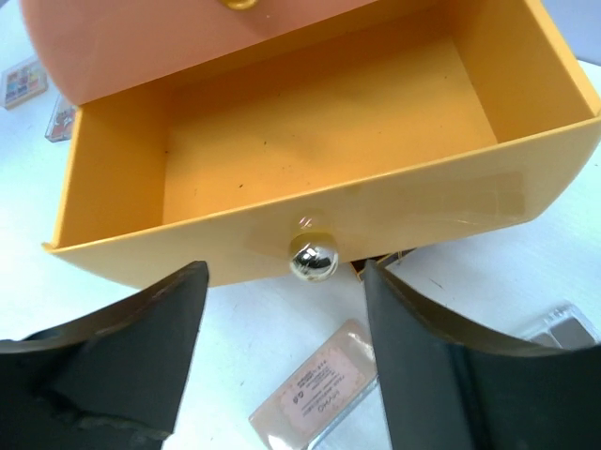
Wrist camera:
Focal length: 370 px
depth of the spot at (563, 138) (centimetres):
11.9
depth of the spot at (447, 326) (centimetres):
8.3
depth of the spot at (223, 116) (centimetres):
26.0
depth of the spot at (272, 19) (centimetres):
15.4
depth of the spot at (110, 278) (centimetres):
18.1
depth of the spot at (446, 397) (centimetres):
6.7
